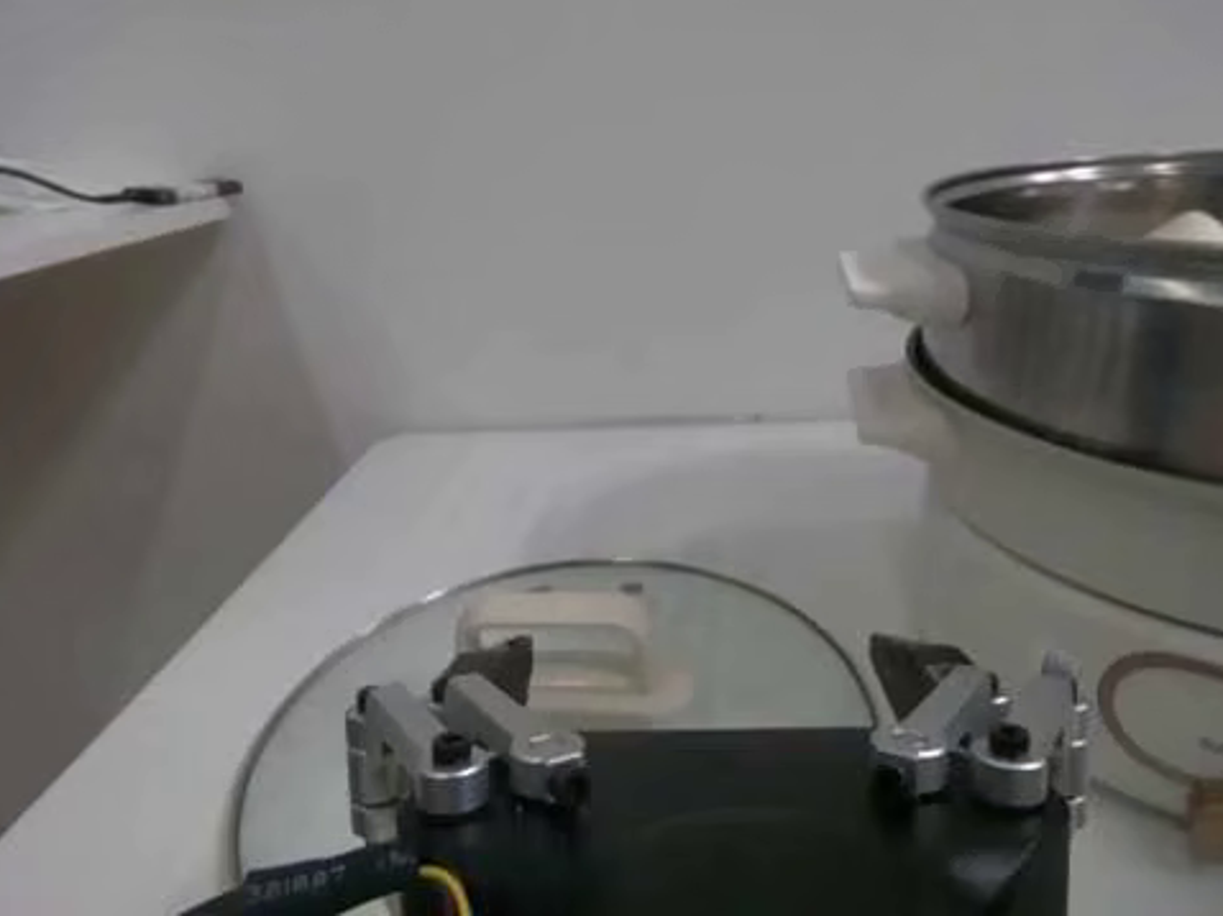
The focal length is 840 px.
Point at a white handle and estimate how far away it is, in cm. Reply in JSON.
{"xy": [899, 280], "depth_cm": 33.8}
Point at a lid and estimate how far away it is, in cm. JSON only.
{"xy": [722, 679], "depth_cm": 41.4}
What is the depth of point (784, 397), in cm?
71.4
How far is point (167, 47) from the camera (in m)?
0.628
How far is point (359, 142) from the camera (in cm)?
64.8
